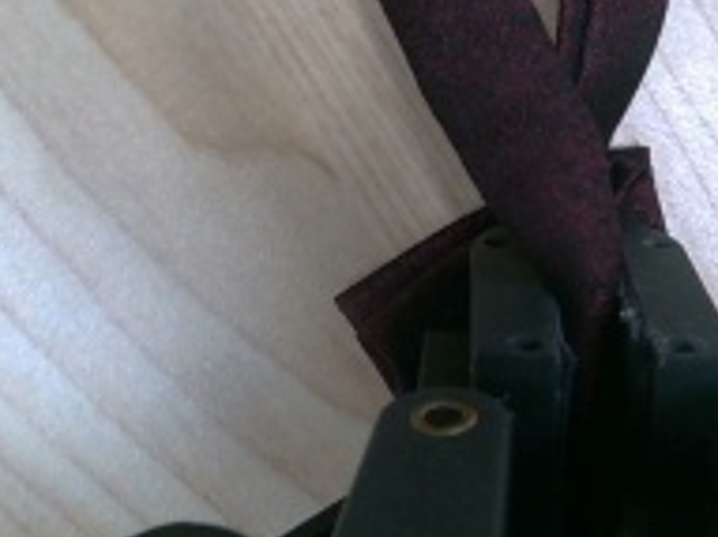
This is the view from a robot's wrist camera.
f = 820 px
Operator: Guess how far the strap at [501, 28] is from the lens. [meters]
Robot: 0.081
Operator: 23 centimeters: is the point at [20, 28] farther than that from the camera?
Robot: no
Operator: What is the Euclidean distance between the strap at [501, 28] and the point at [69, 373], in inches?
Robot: 3.0
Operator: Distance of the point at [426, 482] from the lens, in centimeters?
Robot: 6.5
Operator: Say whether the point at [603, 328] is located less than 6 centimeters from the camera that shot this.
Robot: no
